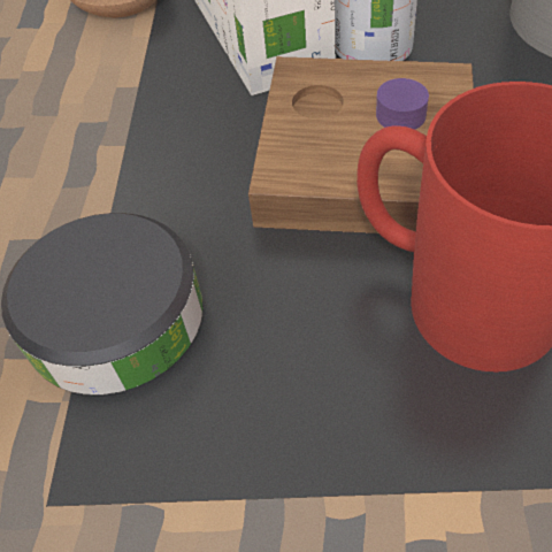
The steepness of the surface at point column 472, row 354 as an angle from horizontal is 87°.
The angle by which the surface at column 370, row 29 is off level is 90°.
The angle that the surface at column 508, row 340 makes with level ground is 88°.
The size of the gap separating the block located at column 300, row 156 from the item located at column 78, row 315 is 4.4 cm.
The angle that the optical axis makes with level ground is 53°.
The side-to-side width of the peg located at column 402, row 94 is 2.8 cm.
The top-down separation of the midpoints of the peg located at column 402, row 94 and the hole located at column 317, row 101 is 4.9 cm.
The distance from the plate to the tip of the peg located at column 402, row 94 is 1.4 cm.
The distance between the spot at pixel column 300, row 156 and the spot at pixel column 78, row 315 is 14.1 cm.
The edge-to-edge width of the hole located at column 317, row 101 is 3.0 cm.
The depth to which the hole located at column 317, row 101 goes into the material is 0.6 cm.
